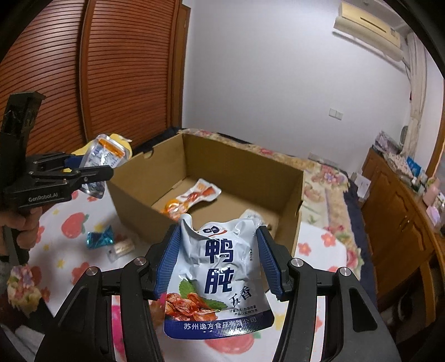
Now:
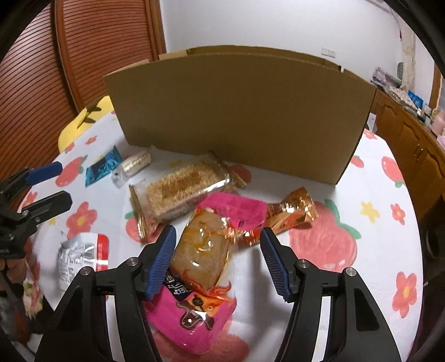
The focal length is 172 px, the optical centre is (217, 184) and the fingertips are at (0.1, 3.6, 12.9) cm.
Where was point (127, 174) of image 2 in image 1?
[117, 255]
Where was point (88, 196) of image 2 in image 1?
[88, 257]
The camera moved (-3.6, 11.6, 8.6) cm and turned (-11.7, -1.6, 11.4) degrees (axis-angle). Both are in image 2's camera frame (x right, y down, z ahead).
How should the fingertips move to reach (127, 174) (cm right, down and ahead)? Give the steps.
Same point in image 1: (117, 255)
Lens distortion: too large to triangulate
Estimated depth ≈ 18.9 cm
Right of the camera ≈ -11.1 cm
Down from the camera ≈ -1.2 cm
From the fingertips = (right, down, depth) - fingertips = (-11.1, -1.2, 18.9) - (0.1, 3.6, 12.9) = (-11.2, -4.8, 6.0) cm
Would the fingertips close on that exact spot? no
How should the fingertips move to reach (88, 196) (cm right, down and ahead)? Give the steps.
Same point in image 1: (88, 257)
Lens distortion: too large to triangulate
Estimated depth ≈ 17.9 cm
Right of the camera ≈ -17.1 cm
Down from the camera ≈ 1.6 cm
From the fingertips = (right, down, depth) - fingertips = (-17.1, 1.6, 17.9) - (0.1, 3.6, 12.9) = (-17.2, -2.0, 5.0) cm
Would the fingertips close on that exact spot? no
